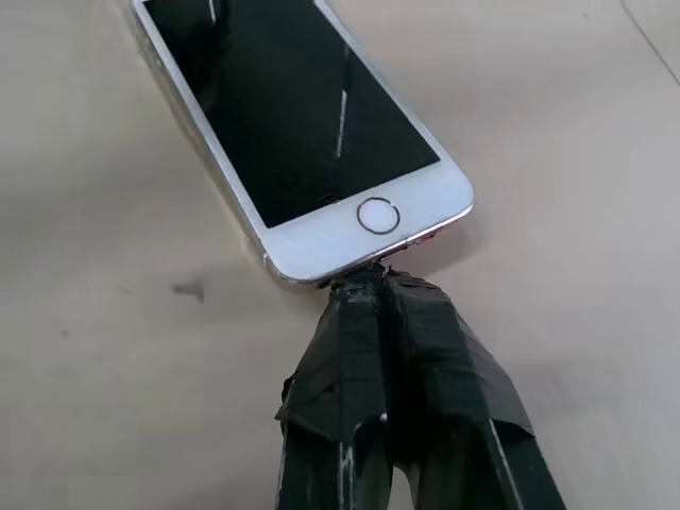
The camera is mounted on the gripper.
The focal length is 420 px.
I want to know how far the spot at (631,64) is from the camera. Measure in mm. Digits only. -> 176
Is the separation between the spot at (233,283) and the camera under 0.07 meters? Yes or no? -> No.
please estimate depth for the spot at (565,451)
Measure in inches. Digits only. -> 4.2
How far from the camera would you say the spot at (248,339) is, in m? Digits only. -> 0.105
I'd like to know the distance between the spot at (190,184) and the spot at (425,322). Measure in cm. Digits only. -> 8.0
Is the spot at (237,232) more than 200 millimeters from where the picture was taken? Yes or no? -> No.
